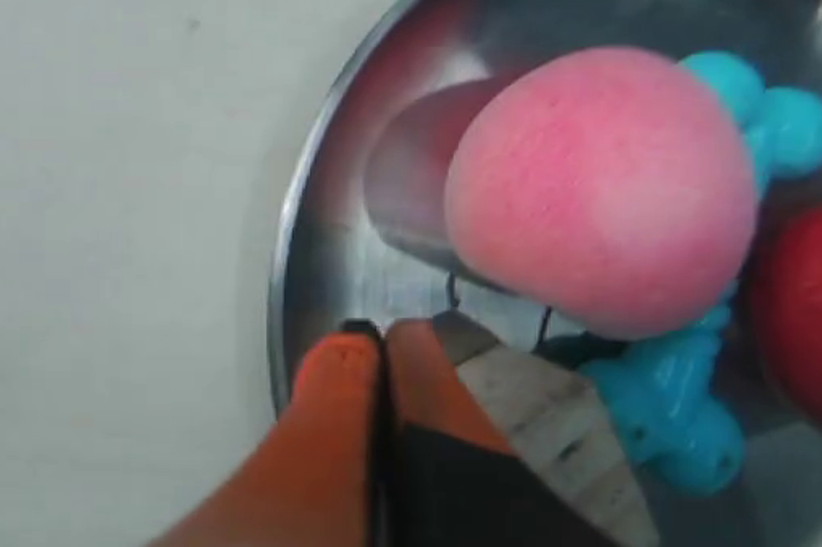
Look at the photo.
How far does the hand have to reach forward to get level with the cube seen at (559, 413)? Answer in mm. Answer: 61
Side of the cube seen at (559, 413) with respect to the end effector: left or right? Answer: right
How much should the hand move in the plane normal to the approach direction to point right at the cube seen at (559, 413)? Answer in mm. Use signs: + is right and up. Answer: (43, -53)
